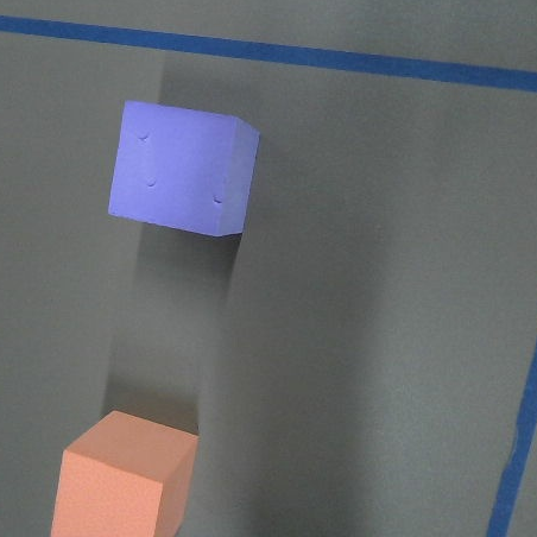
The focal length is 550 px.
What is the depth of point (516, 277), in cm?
29.3
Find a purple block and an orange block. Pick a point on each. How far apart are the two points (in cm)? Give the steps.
Purple block: at (184, 163), depth ≈ 27.6 cm
Orange block: at (126, 471), depth ≈ 29.7 cm
Offset across the image ≈ 16.7 cm
Depth offset = 29.7 - 27.6 = 2.1 cm
Total distance = sqrt(offset across the image^2 + depth offset^2) = sqrt(16.7^2 + 2.1^2) = 16.8 cm
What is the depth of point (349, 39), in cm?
30.7
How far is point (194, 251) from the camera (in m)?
0.340
